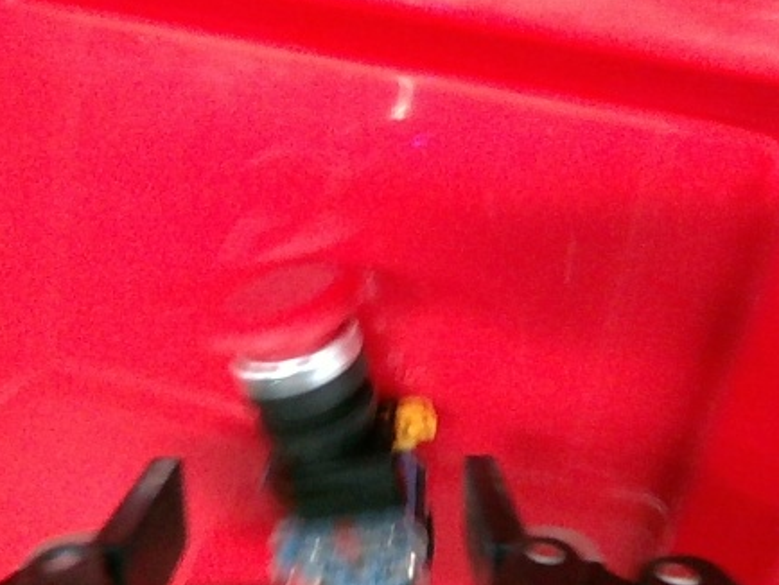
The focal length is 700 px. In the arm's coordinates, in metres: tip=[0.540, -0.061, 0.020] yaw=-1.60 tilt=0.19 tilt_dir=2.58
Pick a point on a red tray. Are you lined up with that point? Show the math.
Red tray: pixel (616, 207)
Going straight down, the gripper lands at: (326, 509)
Gap right in the image ≈ 0.067 m
Gap up in the image ≈ 0.071 m
Image right, in the arm's axes = (cos(yaw), sin(yaw)) = (cos(-1.60), sin(-1.60)) = (-0.029, -1.000)
Image up, in the arm's axes = (-sin(yaw), cos(yaw)) = (1.000, -0.029)
Move = gap right × image right + gap up × image up = 0.067 × (-0.029, -1.000) + 0.071 × (1.000, -0.029) = (0.069, -0.069) m
Goal = tip + move = (0.540, -0.061) + (0.069, -0.069) = (0.609, -0.130) m
Distance to move = √(0.069² + (-0.069)²) = 0.098 m
Lined up (within 0.02 m)? 0.098 ≥ 0.02, so no
